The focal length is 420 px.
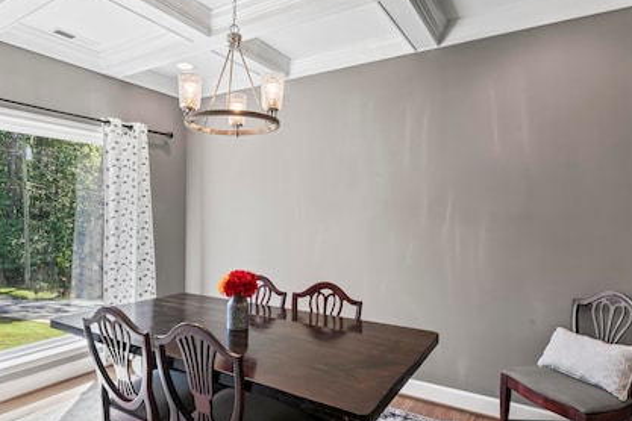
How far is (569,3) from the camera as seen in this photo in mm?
2738

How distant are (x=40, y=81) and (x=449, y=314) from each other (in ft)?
11.8

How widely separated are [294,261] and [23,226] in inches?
89.3

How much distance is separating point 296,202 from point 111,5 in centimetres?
207

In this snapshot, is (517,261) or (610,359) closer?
(610,359)

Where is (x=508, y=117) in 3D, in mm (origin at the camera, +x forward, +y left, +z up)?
(2974, -1285, 635)

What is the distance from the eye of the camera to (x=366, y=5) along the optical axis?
8.77ft

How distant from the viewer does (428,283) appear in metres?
3.24

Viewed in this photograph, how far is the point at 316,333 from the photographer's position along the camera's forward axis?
230cm

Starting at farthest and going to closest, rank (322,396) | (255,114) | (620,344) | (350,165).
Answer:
1. (350,165)
2. (620,344)
3. (255,114)
4. (322,396)

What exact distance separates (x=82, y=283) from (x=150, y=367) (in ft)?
7.76

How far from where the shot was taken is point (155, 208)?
13.6 feet

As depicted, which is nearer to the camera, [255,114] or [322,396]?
[322,396]

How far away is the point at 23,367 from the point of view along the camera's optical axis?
10.0 feet

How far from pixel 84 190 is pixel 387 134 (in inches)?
106

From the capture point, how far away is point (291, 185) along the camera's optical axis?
3803mm

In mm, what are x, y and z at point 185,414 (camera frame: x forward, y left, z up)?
(1702, 544, -838)

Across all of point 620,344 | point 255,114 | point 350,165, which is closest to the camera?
point 255,114

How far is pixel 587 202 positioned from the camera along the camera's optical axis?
2761 millimetres

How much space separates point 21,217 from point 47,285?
62cm

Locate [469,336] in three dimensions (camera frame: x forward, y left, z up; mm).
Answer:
(3111, -1065, -895)

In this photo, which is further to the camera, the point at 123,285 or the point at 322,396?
the point at 123,285

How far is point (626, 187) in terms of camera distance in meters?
2.67
